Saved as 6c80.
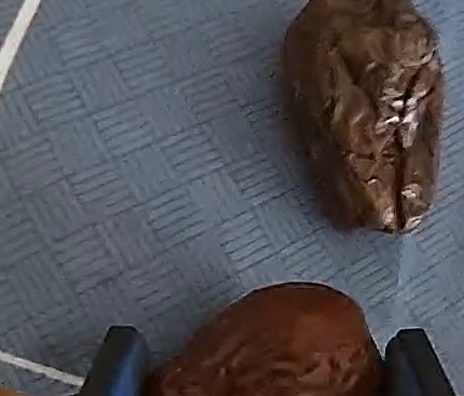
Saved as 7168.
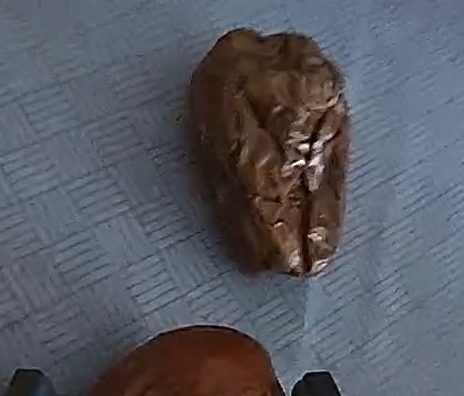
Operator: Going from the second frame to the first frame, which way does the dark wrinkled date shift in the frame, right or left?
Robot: Right
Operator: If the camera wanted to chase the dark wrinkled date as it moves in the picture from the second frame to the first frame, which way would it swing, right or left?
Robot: Right
